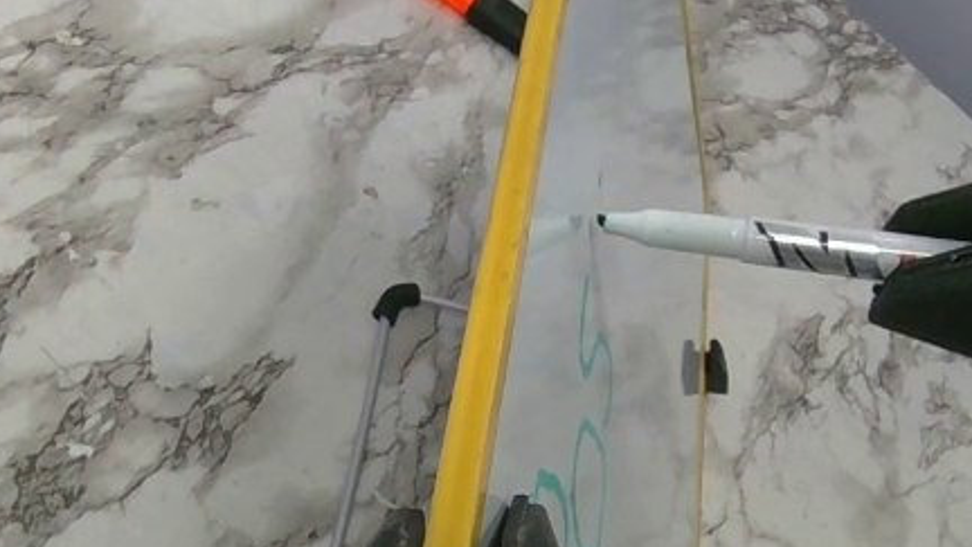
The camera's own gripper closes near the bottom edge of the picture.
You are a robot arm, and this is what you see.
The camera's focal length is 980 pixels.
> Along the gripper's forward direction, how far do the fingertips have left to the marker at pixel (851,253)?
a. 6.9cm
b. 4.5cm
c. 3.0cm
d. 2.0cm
a
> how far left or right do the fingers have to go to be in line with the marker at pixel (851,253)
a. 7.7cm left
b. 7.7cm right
b
